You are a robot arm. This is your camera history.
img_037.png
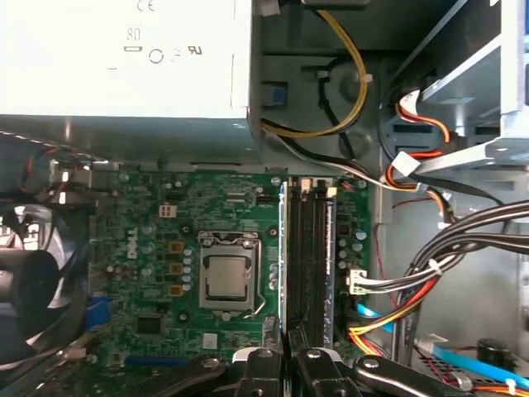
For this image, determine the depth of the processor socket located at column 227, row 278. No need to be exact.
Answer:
about 274mm
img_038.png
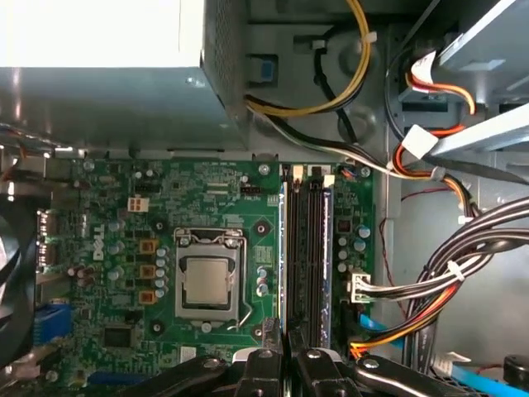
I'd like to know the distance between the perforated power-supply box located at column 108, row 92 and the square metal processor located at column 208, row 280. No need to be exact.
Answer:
about 148mm
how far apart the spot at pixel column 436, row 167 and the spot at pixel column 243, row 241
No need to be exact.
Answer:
about 135mm
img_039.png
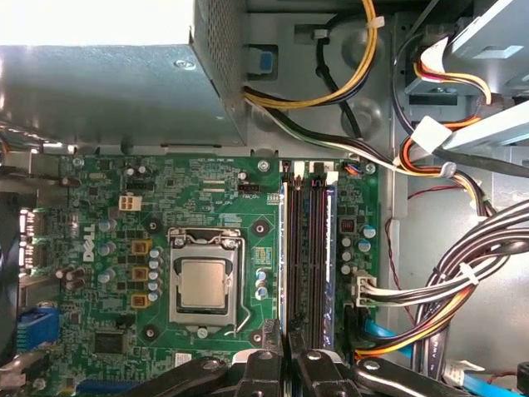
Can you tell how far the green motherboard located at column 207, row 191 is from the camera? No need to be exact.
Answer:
about 230mm
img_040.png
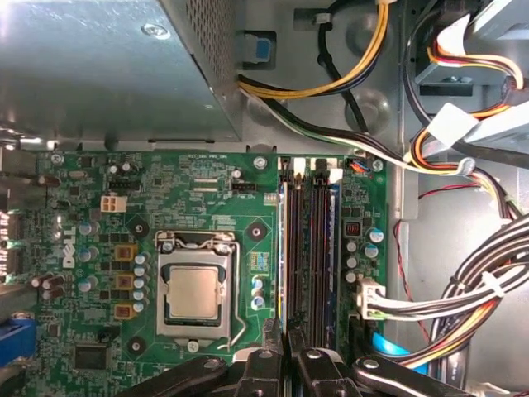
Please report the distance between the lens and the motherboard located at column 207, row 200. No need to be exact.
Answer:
about 208mm
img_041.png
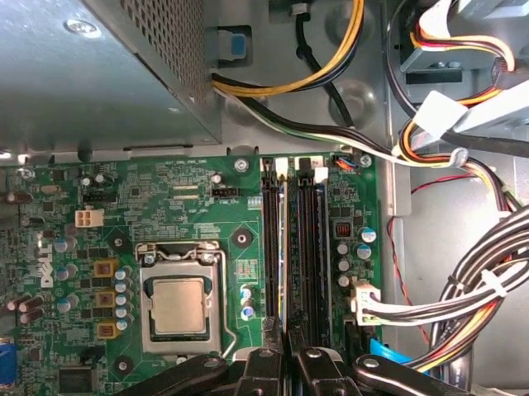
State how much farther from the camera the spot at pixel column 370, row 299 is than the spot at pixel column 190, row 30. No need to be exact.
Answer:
about 28mm
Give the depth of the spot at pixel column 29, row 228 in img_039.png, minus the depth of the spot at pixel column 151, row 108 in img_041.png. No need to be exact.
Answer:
103mm
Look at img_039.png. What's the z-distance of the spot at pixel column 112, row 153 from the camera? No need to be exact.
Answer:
about 243mm
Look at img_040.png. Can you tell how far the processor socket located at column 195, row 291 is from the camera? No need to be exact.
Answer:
about 201mm
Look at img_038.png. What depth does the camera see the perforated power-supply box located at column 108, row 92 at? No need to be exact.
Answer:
about 124mm
